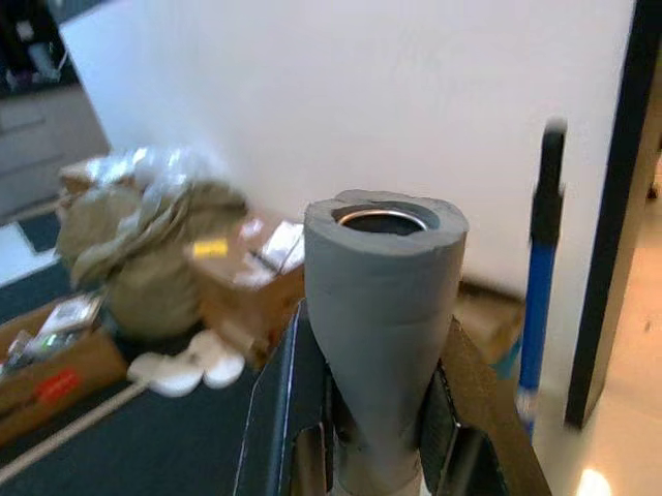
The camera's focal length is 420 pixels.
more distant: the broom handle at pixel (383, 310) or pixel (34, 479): Pixel (34, 479)
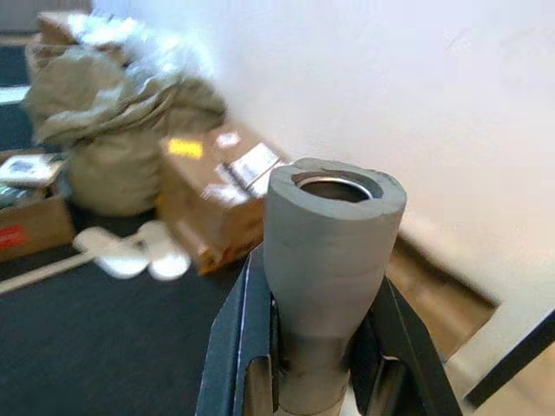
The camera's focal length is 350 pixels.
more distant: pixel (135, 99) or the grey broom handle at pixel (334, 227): Pixel (135, 99)
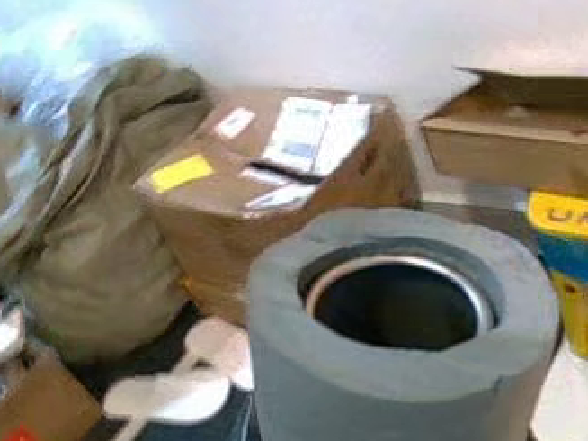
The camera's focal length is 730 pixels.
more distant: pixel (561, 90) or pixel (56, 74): Pixel (56, 74)
